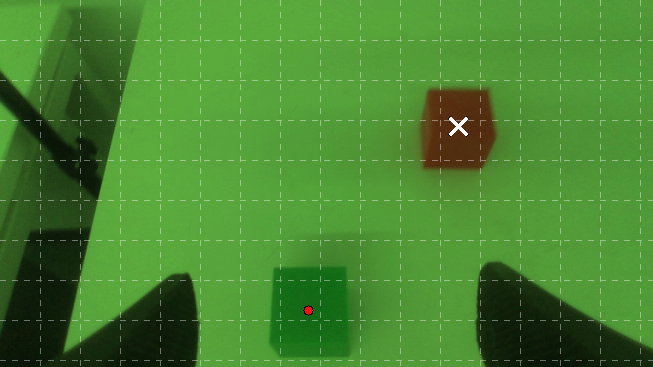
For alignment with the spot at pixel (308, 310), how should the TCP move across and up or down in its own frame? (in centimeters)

Just 1.6 centimeters to the left and 11.4 centimeters down.

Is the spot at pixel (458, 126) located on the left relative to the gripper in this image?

No

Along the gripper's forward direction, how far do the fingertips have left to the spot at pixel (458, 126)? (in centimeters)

Close to 25.1 centimeters.

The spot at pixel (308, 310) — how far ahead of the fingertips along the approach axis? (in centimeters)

That'd be 14.5 centimeters.

